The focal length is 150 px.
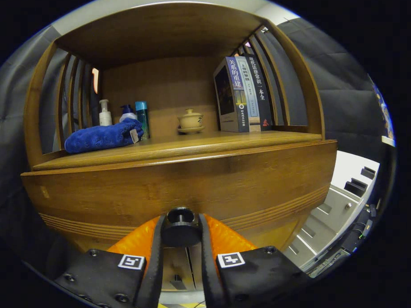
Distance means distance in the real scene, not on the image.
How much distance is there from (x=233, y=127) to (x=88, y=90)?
0.52 meters

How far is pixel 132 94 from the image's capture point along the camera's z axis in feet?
1.62

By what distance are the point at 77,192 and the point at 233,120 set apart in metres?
0.41

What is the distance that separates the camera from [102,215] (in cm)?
13.6

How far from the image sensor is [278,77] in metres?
0.31

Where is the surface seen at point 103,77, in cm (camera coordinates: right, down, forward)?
(-42.3, -40.0, 44.1)

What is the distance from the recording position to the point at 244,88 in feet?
1.18

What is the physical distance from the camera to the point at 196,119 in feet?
1.54

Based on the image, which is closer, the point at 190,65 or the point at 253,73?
the point at 253,73

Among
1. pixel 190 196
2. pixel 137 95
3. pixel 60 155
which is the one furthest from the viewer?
pixel 137 95

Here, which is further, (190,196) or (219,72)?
(219,72)

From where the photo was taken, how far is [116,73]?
45.3cm

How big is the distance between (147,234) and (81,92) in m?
0.51

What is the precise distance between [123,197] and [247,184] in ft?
0.48

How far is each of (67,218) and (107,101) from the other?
0.48m

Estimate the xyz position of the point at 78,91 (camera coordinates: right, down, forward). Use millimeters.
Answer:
(-388, -242, 291)

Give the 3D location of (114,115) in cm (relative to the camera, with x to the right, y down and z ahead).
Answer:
(-35.7, -18.7, 48.9)

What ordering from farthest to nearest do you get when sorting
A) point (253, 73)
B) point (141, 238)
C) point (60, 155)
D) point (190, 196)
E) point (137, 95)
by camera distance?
1. point (137, 95)
2. point (253, 73)
3. point (60, 155)
4. point (190, 196)
5. point (141, 238)

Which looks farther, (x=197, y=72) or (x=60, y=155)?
(x=197, y=72)

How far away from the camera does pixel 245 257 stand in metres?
0.06

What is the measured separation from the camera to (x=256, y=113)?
37.9 cm

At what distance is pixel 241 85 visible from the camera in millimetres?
357
